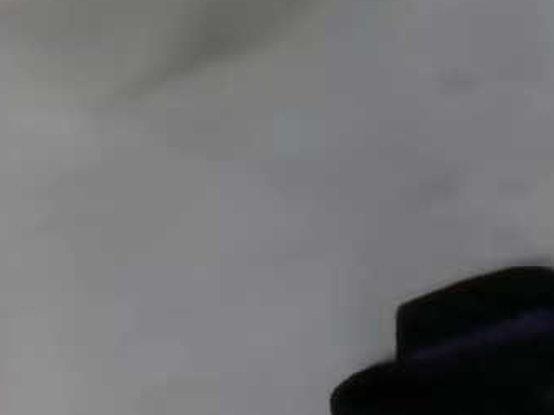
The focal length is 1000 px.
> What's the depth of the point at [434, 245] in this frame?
22.3 cm
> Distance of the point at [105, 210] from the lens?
23.0 cm
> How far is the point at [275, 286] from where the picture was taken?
22.4 cm
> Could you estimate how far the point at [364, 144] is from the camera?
22.9 cm
